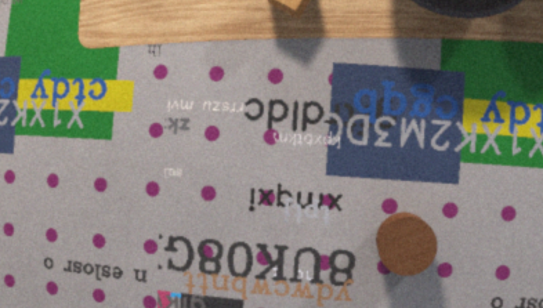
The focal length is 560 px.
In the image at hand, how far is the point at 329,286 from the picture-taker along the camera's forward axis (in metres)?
0.365

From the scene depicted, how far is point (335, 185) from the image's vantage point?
0.365 m

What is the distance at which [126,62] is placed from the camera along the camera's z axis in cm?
38.8

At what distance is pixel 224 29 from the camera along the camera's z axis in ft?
1.237

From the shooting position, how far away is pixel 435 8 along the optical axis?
0.316 m

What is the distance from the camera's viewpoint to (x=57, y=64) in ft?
1.300

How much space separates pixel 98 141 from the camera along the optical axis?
0.390 meters

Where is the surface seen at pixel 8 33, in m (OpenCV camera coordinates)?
(-0.209, -0.095, 0.404)

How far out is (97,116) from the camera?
1.282ft
